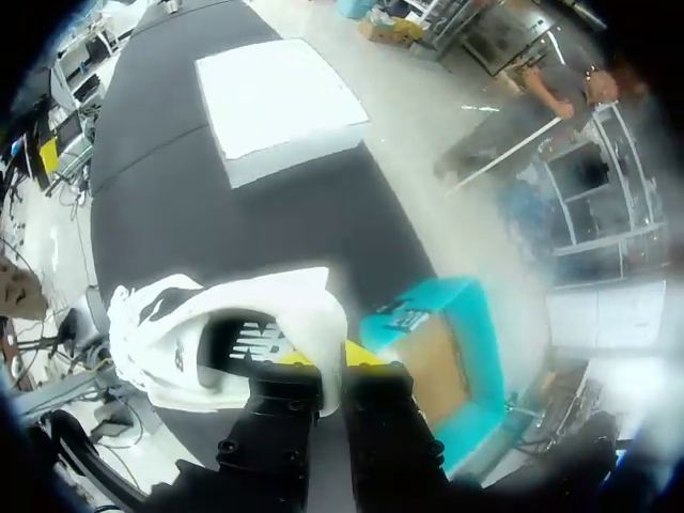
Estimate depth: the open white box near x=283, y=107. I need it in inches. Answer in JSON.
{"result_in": 13.5}

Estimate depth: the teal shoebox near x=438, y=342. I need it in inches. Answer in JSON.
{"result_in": 17.9}

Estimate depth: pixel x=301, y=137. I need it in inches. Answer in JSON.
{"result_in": 13.7}

